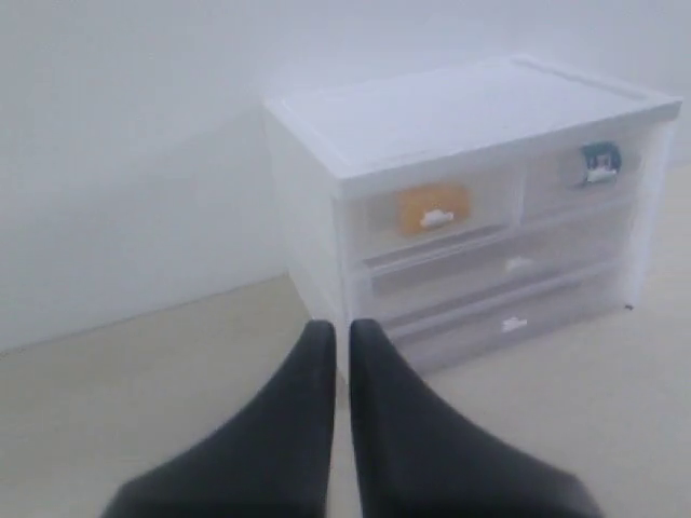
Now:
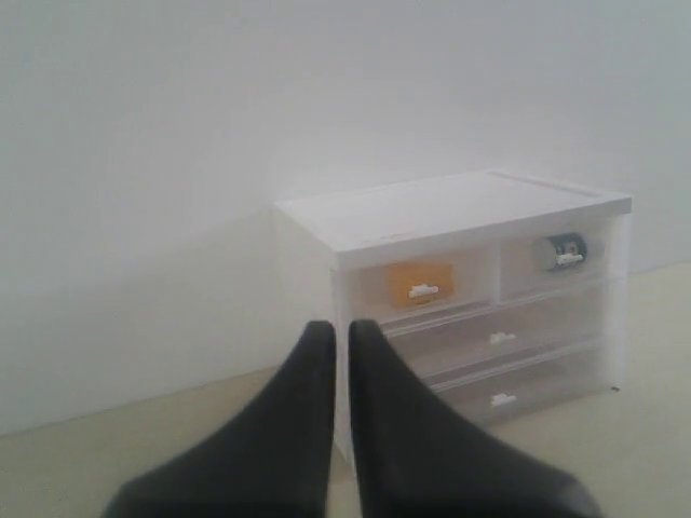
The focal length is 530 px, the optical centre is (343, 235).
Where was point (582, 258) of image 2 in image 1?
[615, 173]
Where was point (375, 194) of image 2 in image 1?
[378, 95]
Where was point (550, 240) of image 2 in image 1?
[581, 150]
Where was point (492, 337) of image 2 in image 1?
[509, 262]
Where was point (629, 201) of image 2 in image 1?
[678, 105]
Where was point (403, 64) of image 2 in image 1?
out of view
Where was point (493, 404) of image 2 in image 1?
[504, 329]
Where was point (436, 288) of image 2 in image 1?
[451, 215]
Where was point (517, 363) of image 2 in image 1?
[532, 286]
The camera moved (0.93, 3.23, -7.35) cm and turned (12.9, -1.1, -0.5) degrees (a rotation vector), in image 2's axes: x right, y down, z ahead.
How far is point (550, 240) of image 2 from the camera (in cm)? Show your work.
In image 1: (581, 150)
Lens distortion: small
Without the rotation = (581, 150) rotated by (-12.9, 1.1, 0.5) degrees = (591, 272)
Shift in x = 591 − 550 = 41 px
Pixels from centre = 591 − 343 = 248 px
Depth = (focal length × move right − pixels from centre × move ahead) / shift = (530 × 0.93 − 248 × (-7.35)) / 41 = (492.9 − (-1822.8)) / 41 = 2315.7 / 41 = 56.5 cm
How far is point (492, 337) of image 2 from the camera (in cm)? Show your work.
In image 1: (509, 262)
Lens distortion: small
Without the rotation = (509, 262) rotated by (-12.9, 1.1, 0.5) degrees = (526, 387)
Shift in y = 387 − 337 = 50 px
Pixels from centre = 387 − 235 = 152 px
Depth = (focal length × move down − pixels from centre × move ahead) / shift = (530 × 3.23 − 152 × (-7.35)) / 50 = (1711.9 − (-1117.2)) / 50 = 2829.1 / 50 = 56.6 cm
